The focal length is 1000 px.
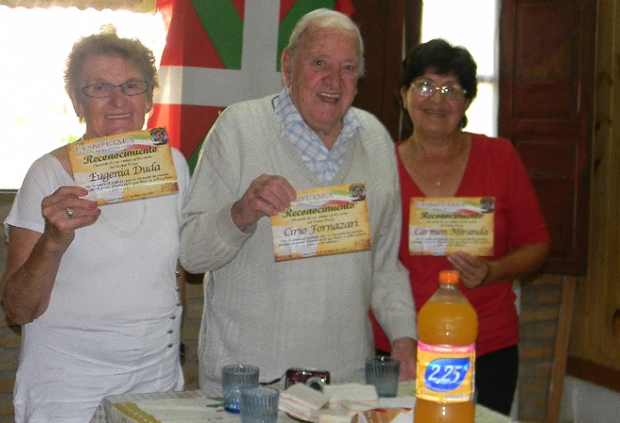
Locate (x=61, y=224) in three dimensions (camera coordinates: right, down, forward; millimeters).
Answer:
(-549, 29, 2220)

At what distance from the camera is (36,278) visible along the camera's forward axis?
90.5 inches

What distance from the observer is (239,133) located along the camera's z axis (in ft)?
8.51

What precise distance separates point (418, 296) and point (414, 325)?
386 millimetres

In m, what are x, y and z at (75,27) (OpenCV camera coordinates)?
(-1.10, -0.87, 4.73)

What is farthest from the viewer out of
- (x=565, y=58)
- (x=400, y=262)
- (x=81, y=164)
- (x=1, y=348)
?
(x=565, y=58)

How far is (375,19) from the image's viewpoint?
511cm

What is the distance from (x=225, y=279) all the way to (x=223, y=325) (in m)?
0.12

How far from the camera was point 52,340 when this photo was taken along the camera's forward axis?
2.39 meters

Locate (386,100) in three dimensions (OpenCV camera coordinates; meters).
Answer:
(0.39, -0.57, 5.14)

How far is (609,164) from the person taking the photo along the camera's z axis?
538 cm

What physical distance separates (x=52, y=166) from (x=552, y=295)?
385 cm

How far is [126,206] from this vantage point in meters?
2.49

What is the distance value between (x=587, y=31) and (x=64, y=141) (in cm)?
274

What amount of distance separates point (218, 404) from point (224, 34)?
2.69 m

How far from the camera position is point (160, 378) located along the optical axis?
8.13 feet

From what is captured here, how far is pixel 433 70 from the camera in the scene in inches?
121

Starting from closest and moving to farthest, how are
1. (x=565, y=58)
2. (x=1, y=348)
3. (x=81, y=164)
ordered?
(x=81, y=164), (x=1, y=348), (x=565, y=58)

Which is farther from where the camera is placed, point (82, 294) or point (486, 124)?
point (486, 124)

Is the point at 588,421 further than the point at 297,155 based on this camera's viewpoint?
Yes

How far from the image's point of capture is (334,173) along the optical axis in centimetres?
261

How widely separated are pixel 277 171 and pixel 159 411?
0.70 metres

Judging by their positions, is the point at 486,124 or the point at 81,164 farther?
the point at 486,124
